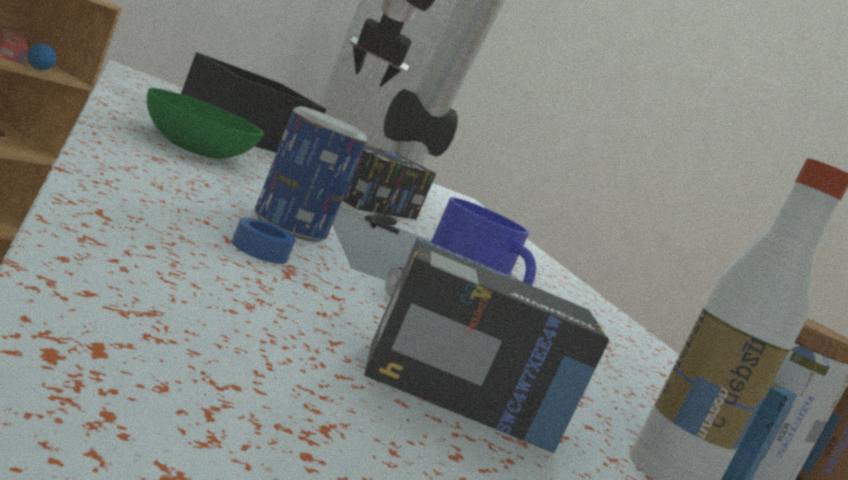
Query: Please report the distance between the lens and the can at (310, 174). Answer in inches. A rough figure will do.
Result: around 30 inches
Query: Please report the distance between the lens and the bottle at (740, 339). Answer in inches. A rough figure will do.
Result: around 21 inches
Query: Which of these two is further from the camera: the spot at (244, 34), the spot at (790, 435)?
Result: the spot at (244, 34)
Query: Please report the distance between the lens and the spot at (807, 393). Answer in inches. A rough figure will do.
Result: around 24 inches
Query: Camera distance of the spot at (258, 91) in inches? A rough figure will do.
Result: around 45 inches
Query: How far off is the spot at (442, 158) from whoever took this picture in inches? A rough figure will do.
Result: around 180 inches
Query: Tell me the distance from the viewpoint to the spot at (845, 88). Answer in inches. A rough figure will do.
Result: around 140 inches
